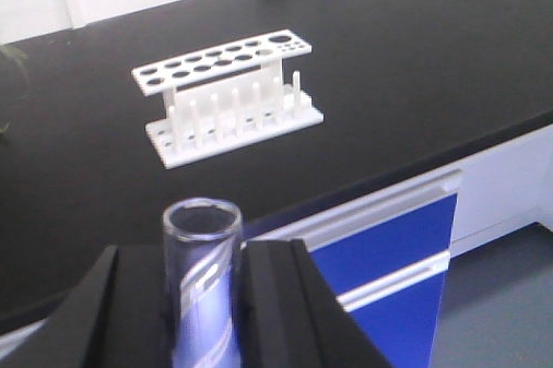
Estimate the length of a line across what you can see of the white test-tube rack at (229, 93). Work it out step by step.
Actual size ~ 13.3 cm
Edge pixels: (217, 46), (244, 145)
Size in pixels = sqrt((244 - 217)**2 + (145 - 46)**2) = 103 px
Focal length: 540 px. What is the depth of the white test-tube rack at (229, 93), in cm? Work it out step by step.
Distance = focal length * actual size / size in pixels = 540 * 13.3 / 103 = 69.7 cm
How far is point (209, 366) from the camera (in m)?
0.10
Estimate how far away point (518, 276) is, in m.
1.45
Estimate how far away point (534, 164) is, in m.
1.44
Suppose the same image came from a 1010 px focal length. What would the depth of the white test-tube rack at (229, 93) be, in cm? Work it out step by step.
Distance = focal length * actual size / size in pixels = 1010 * 13.3 / 103 = 130.4 cm
